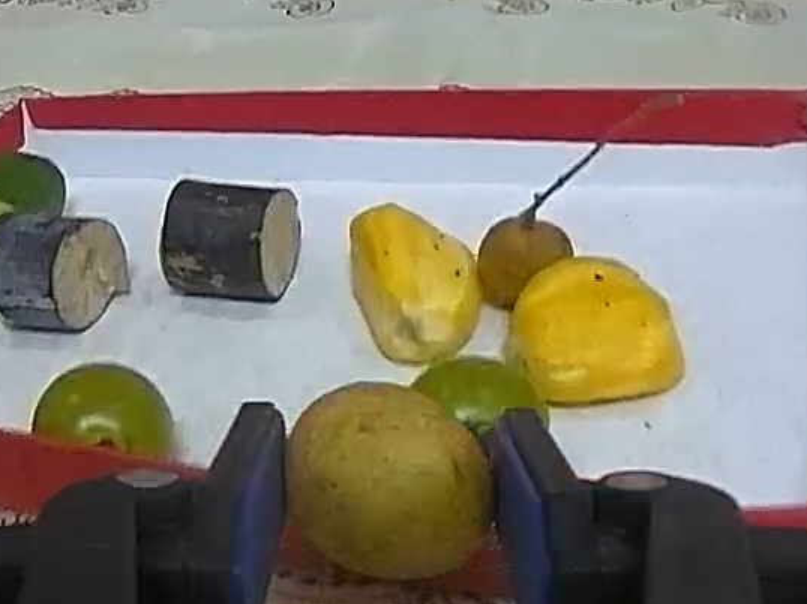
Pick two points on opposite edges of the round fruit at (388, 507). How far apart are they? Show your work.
Physical span ≈ 2.5 cm
Opposite edges: (388, 384), (388, 579)
Span in pixels = 579 - 384 = 195 px
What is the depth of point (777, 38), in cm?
49.6
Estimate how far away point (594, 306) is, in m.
0.278
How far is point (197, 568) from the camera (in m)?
0.089
